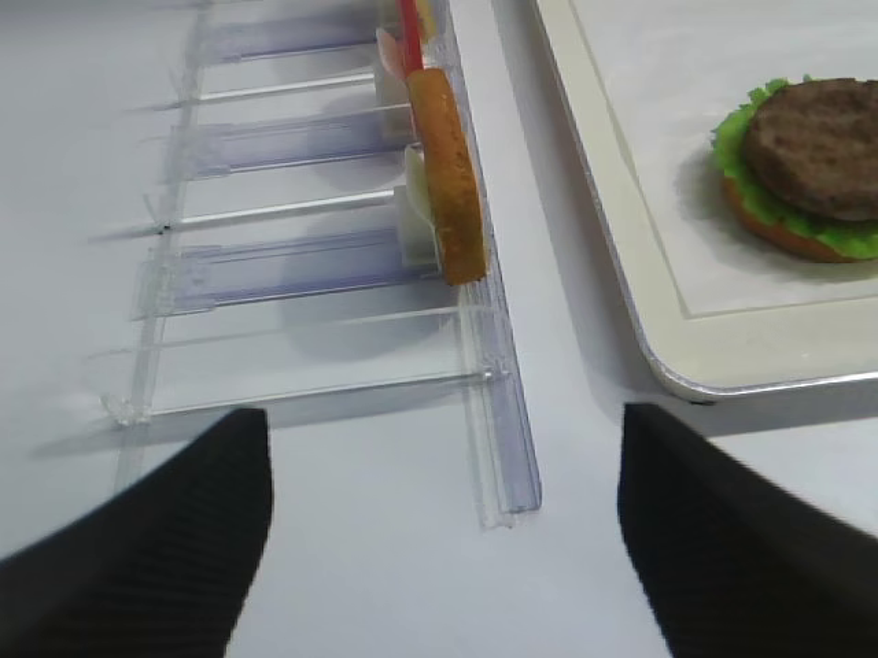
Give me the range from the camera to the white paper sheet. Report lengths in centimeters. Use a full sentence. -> From the viewpoint of this photo, the white paper sheet is 42.0 centimeters away.
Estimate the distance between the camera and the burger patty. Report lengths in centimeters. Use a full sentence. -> The estimated depth of the burger patty from the camera is 32.0 centimeters.
